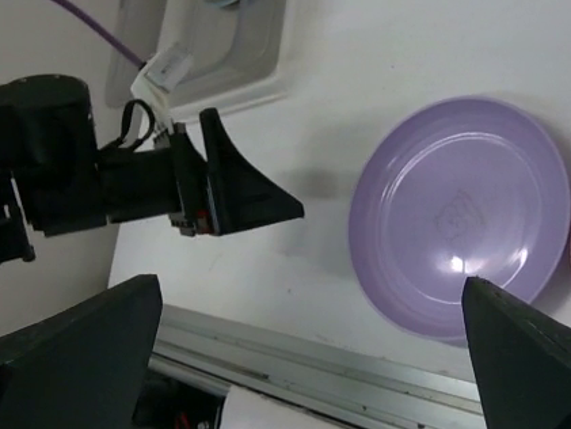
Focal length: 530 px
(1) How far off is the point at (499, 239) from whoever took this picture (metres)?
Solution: 0.403
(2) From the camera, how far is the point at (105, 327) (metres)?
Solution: 0.118
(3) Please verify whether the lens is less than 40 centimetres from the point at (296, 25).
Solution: no
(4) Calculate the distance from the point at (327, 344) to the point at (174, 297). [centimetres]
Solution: 27.6
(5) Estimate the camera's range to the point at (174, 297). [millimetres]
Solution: 714
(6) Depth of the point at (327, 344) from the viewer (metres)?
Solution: 0.511
